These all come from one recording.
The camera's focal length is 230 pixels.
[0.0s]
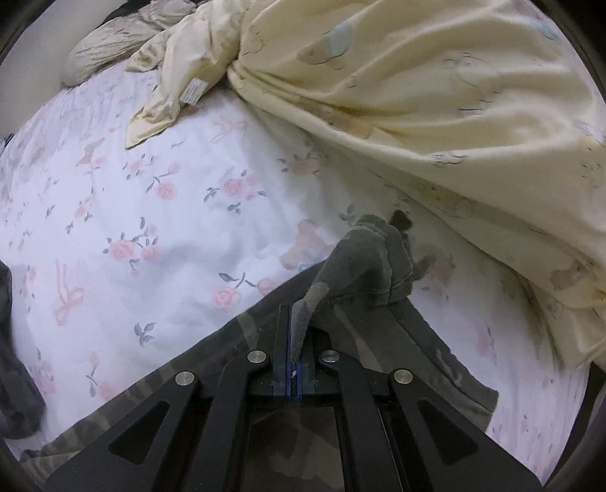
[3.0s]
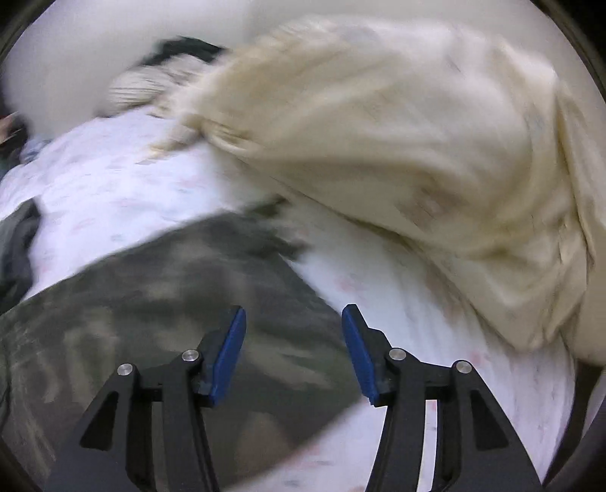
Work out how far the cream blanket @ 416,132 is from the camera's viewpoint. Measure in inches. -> The picture puts the cream blanket @ 416,132 at a depth of 6.7 inches.
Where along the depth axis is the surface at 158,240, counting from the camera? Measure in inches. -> The camera is separated from the surface at 158,240 by 9.5 inches.
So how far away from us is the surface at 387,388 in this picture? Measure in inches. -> The estimated depth of the surface at 387,388 from the camera is 2.4 inches.
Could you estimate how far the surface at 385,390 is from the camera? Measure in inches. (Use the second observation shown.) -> Looking through the camera, the surface at 385,390 is about 2.4 inches away.
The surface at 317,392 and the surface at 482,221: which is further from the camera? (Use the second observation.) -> Of the pair the surface at 317,392 and the surface at 482,221, the one farther out is the surface at 482,221.
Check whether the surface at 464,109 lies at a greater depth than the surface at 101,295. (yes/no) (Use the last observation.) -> No
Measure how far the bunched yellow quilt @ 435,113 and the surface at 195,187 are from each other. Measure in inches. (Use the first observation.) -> distance from the bunched yellow quilt @ 435,113 to the surface at 195,187 is roughly 7.9 inches
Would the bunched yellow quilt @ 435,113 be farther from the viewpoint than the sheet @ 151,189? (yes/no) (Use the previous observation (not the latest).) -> No
